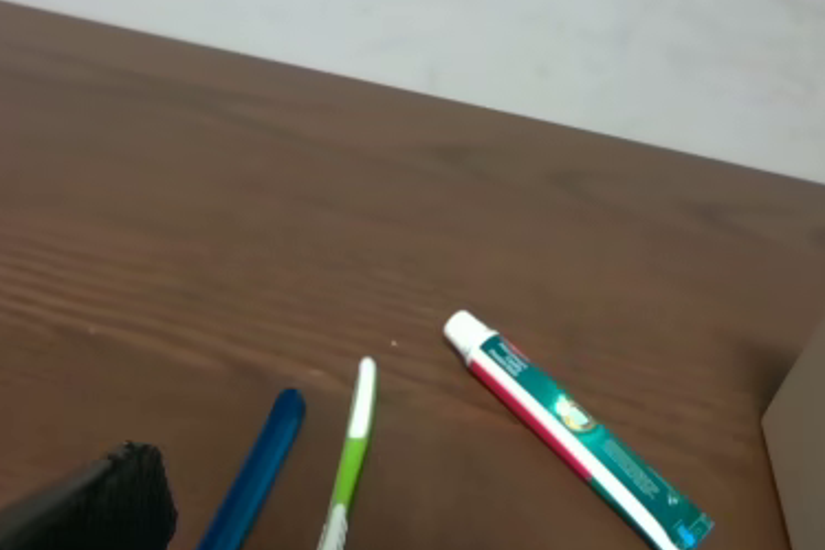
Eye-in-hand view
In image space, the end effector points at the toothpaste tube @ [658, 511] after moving down.
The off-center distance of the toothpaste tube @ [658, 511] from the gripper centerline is 67 mm right.
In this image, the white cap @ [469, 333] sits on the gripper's left.
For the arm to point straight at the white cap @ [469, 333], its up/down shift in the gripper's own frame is 124 mm down.
